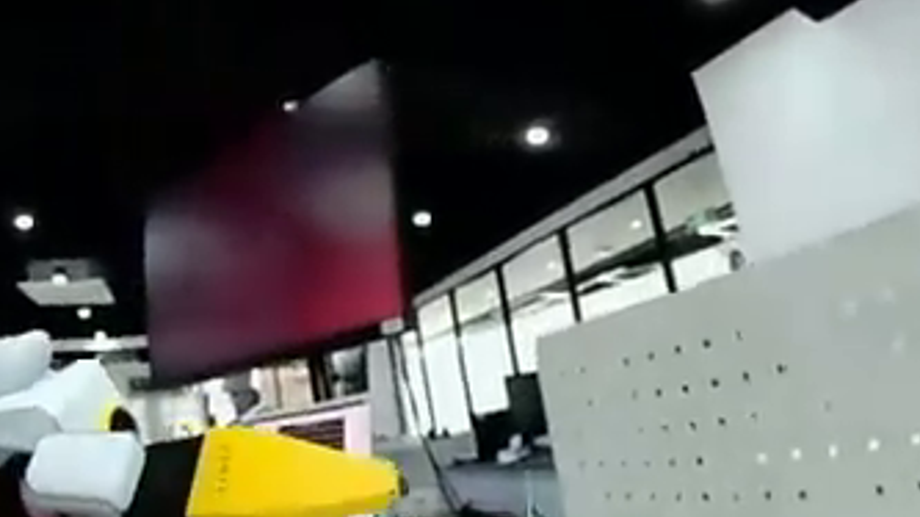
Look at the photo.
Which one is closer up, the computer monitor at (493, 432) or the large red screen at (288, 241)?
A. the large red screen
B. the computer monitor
A
